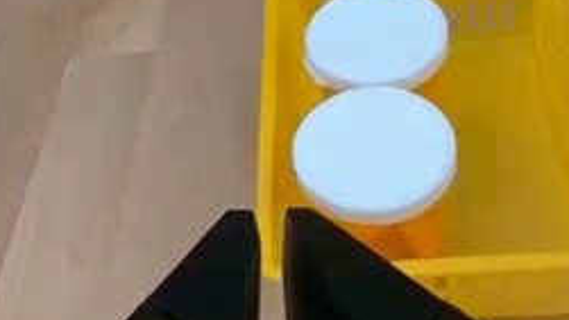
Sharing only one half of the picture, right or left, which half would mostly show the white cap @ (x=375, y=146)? right
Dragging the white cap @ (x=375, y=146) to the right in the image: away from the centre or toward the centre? away from the centre
